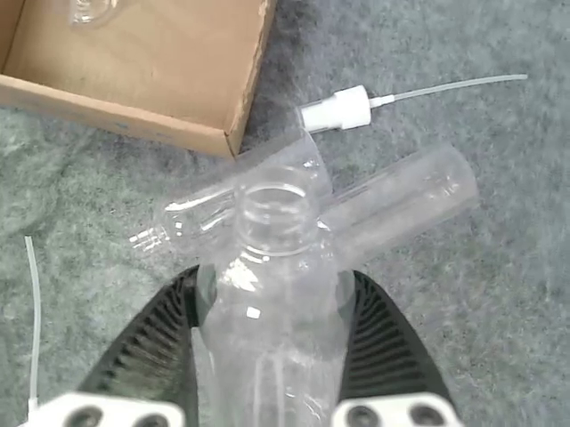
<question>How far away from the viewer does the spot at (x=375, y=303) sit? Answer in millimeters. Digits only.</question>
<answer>114</answer>
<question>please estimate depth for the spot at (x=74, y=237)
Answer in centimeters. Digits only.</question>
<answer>24.5</answer>
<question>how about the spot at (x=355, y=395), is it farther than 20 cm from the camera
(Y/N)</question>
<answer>N</answer>
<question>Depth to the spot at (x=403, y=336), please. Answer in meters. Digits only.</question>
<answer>0.099</answer>
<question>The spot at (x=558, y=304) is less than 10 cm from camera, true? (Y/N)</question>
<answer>N</answer>
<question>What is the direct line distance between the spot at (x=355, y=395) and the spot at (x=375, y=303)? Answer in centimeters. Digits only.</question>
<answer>3.6</answer>
